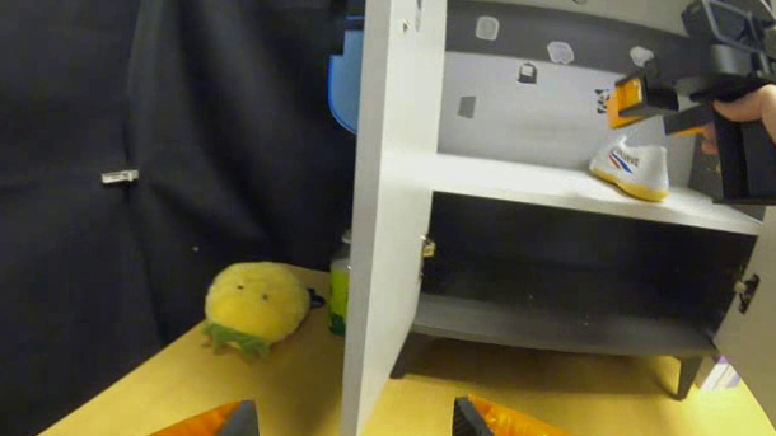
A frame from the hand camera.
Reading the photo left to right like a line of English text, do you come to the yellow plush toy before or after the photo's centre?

before

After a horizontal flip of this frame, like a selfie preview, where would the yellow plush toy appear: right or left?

right

